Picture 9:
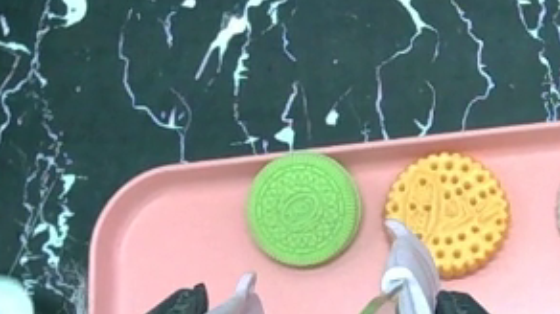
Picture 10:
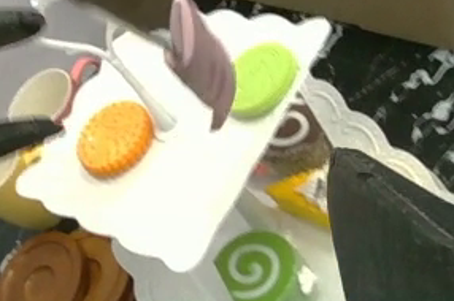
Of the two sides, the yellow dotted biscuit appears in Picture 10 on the left.
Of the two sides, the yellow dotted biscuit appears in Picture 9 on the right.
